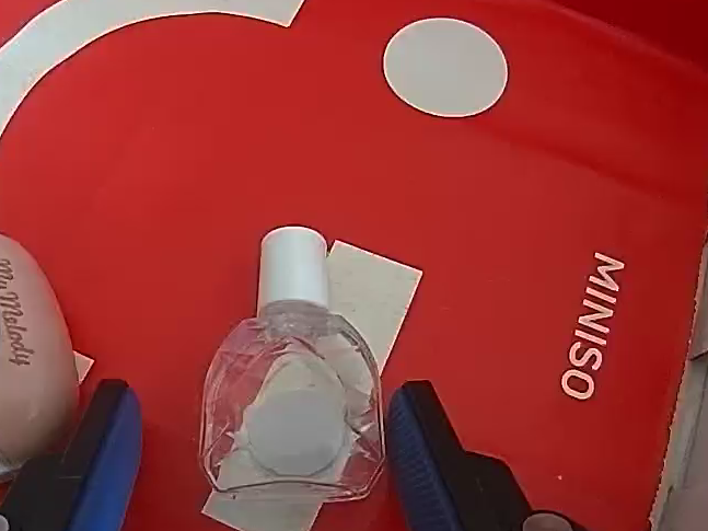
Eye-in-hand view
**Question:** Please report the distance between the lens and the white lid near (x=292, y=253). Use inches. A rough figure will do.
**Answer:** 5 in or so.

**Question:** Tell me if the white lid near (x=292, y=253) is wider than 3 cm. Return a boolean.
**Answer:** False

